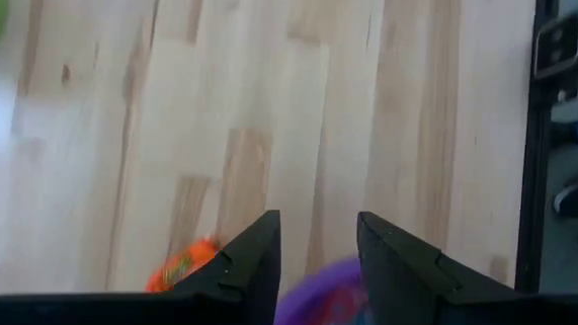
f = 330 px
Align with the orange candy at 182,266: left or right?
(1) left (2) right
1
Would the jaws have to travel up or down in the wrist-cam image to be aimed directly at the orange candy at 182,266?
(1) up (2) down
2
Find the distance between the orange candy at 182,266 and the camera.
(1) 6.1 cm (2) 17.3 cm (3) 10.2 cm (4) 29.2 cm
4
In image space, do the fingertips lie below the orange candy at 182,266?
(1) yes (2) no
2
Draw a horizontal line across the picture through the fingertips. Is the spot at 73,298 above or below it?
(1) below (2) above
1
